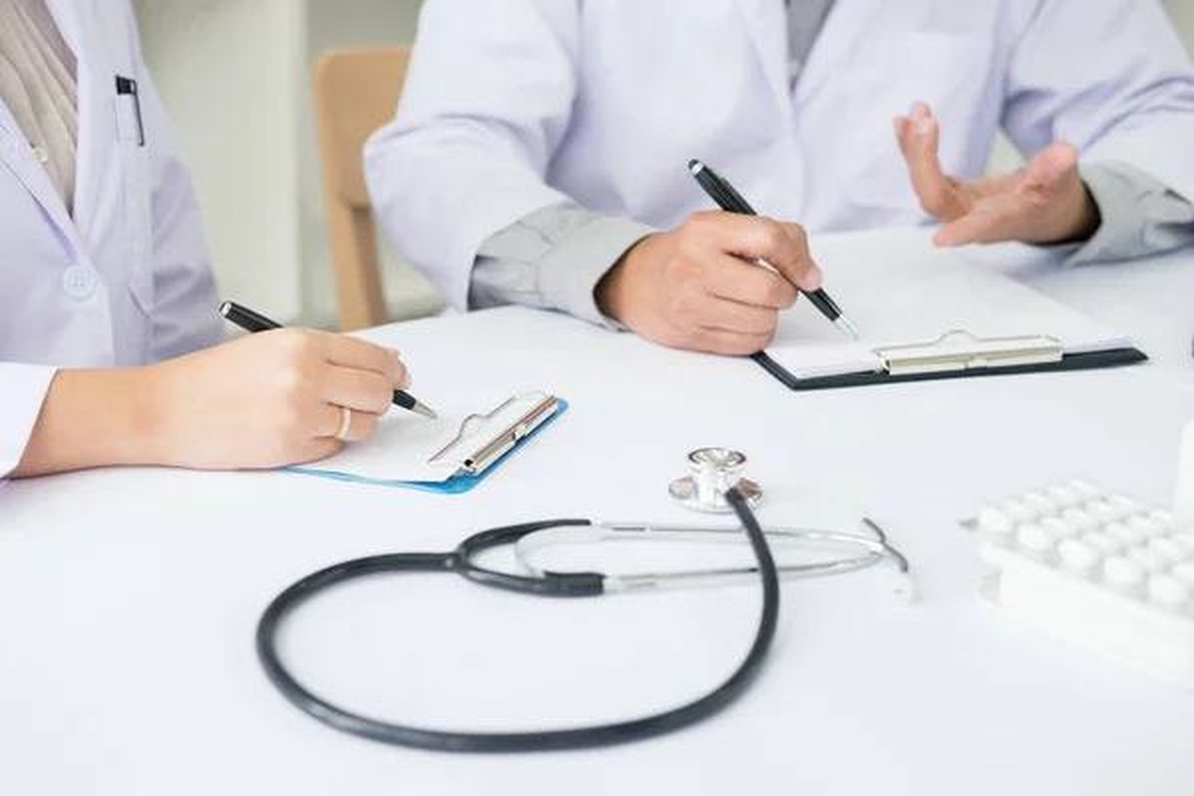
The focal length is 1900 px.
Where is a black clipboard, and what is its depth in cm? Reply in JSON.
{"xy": [960, 363], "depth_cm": 111.4}
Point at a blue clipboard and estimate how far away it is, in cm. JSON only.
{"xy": [450, 482], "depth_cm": 96.6}
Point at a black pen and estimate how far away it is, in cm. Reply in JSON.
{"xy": [267, 325], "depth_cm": 103.8}
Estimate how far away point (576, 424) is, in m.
1.04
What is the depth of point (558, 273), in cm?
123.7
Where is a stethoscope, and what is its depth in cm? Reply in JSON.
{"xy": [544, 580], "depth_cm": 85.6}
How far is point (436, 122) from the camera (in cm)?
145.7
